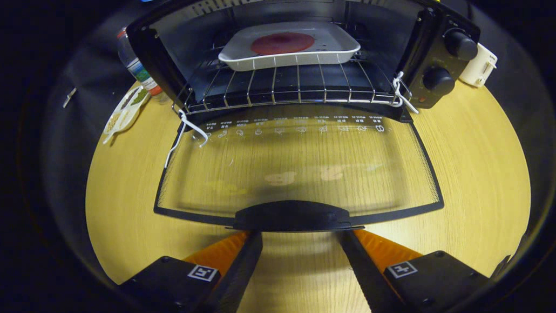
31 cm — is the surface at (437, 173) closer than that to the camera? yes
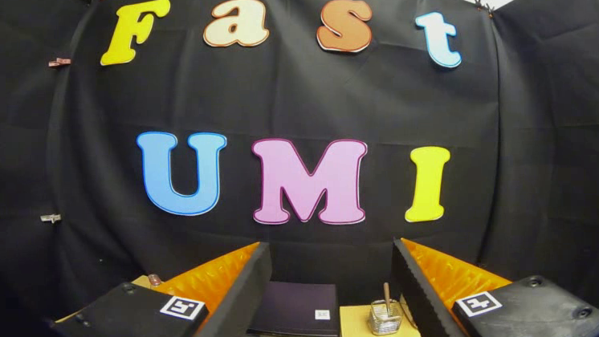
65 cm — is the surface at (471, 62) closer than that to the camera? no
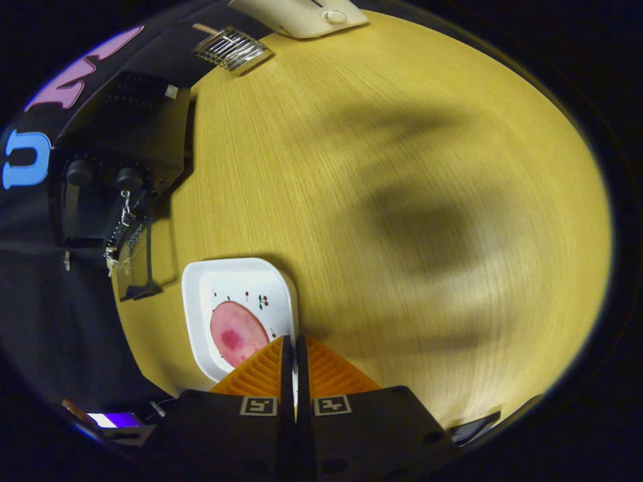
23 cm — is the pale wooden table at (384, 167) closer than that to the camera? yes
